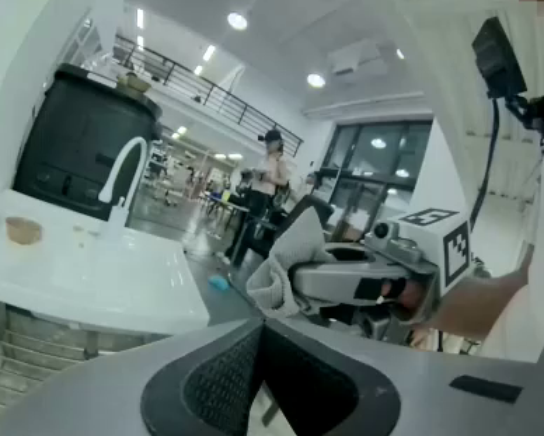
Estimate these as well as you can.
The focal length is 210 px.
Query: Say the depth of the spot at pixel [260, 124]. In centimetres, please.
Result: 593.3 cm
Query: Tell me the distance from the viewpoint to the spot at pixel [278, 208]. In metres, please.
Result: 2.323 m
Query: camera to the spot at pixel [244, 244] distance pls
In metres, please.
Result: 2.287 m
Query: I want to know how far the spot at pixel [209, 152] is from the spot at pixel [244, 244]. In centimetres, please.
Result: 400.5 cm
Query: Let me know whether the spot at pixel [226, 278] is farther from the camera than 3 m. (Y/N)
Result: N
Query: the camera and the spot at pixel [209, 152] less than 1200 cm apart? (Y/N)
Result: Y
